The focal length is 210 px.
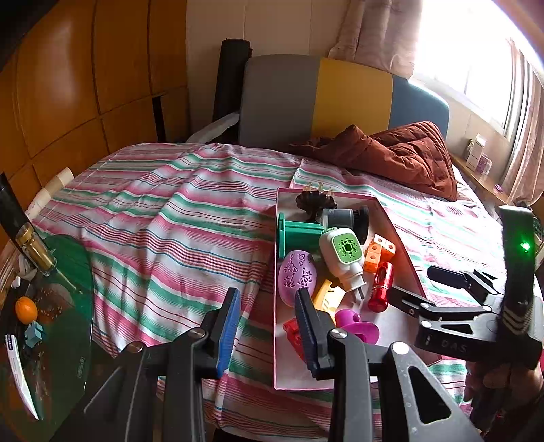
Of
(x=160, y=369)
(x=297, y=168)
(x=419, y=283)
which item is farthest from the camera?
(x=297, y=168)

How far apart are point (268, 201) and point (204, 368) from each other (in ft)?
1.07

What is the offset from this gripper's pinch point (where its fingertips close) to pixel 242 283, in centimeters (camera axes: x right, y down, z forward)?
(-3.0, 2.2, 12.0)

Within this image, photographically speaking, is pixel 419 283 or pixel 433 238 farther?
pixel 433 238

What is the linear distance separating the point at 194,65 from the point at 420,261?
5.266 feet

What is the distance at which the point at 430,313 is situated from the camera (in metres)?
0.11

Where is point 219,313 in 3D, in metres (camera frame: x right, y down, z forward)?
(-0.023, 0.036, 0.092)

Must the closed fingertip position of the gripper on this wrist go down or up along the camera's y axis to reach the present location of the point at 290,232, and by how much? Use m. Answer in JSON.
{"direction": "up", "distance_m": 0.041}

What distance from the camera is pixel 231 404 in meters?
0.15

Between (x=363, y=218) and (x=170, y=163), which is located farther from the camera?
(x=170, y=163)

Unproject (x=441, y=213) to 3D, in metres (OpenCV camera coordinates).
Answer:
(0.444, -0.061, 0.394)

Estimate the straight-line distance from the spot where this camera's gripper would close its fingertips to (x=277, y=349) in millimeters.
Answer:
100

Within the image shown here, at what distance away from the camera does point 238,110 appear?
0.99 meters

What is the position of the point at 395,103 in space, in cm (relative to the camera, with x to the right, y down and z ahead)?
(62.6, -65.5, 72.2)

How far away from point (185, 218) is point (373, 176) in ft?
1.47

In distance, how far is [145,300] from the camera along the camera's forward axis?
0.698 ft

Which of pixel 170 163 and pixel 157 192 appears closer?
pixel 157 192

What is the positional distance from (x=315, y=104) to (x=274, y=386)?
106.4cm

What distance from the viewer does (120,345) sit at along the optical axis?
0.17m

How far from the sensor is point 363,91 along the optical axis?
2.436 feet

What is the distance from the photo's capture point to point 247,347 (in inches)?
7.57

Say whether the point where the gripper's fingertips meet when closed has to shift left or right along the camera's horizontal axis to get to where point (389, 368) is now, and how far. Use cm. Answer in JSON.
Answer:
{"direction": "right", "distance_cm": 4.5}

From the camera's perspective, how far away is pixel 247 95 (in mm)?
904

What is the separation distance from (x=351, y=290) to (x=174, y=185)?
394 millimetres

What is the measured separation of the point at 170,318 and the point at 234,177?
0.31m

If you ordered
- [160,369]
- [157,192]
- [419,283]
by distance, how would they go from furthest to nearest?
1. [157,192]
2. [419,283]
3. [160,369]

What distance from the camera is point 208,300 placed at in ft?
0.74
